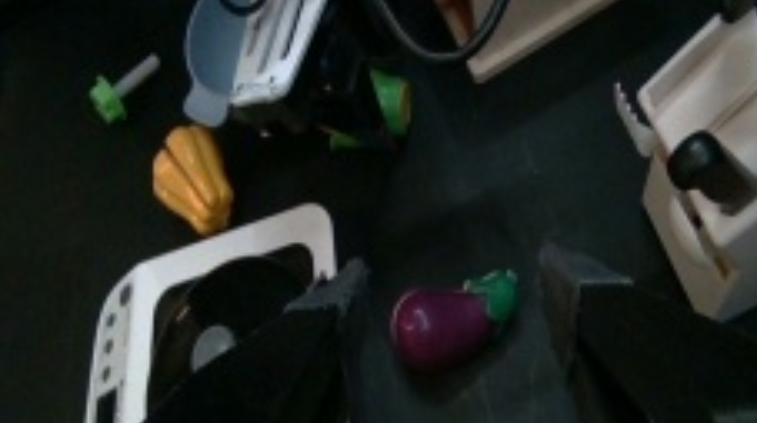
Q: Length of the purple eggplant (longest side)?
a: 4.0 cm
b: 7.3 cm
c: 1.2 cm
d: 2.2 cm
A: b
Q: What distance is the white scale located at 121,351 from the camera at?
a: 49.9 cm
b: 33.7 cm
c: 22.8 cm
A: b
